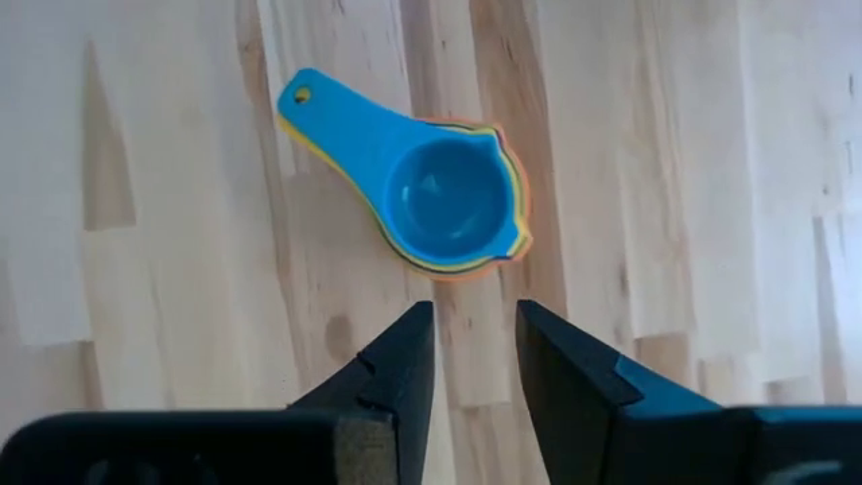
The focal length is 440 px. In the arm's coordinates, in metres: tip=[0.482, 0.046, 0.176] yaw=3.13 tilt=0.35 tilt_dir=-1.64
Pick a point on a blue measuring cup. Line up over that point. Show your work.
Blue measuring cup: pixel (435, 174)
Going straight down, the gripper lands at: (455, 276)
Offset right in the image ≈ -0.011 m
Offset up in the image ≈ 0.054 m
Image right, in the arm's axes = (cos(yaw), sin(yaw)) = (cos(3.13), sin(3.13)) = (-1.000, 0.012)
Image up, in the arm's axes = (-sin(yaw), cos(yaw)) = (-0.012, -1.000)
Move = offset right × image right + offset up × image up = -0.011 × (-1.000, 0.012) + 0.054 × (-0.012, -1.000) = (0.010, -0.054) m
Goal = tip + move = (0.482, 0.046) + (0.010, -0.054) = (0.492, -0.008) m
Distance to move = √(0.010² + (-0.054)²) = 0.055 m
Already lined up (within 0.02 m)? 0.055 ≥ 0.02, so no
